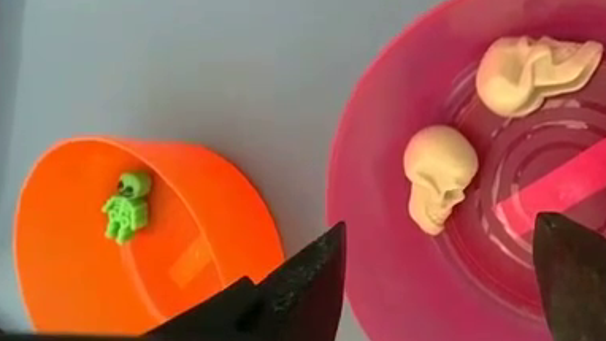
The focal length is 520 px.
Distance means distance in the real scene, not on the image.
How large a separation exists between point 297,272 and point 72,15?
0.749ft

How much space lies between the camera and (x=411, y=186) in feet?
0.540

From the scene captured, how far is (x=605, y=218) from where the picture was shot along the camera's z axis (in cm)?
14.3

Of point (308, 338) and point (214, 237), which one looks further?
point (214, 237)

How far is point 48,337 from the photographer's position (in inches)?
1.64

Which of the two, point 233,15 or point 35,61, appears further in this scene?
point 35,61

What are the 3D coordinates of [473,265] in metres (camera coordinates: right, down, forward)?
(0.058, 0.032, 0.169)

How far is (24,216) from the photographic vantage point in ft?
0.758

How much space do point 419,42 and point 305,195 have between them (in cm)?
9.4

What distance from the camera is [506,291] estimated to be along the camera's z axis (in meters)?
0.164

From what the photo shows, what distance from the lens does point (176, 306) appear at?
257mm

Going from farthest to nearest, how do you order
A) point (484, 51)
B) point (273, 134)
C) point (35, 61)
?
point (35, 61) > point (273, 134) > point (484, 51)

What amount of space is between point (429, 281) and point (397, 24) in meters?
0.086

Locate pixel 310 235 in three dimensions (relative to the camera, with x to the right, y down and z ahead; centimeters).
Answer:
(0.4, 2.6, 20.8)

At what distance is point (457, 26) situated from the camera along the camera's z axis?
12.5 centimetres

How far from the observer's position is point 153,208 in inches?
9.89

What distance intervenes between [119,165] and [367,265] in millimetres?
132

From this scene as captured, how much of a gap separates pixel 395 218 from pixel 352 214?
0.063 ft

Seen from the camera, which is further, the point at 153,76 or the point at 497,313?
the point at 153,76

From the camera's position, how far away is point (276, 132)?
20.7 centimetres

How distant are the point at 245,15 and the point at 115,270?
139 millimetres

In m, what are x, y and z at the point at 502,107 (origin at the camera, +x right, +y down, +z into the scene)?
(0.056, -0.018, 0.137)

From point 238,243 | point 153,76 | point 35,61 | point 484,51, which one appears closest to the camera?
point 484,51
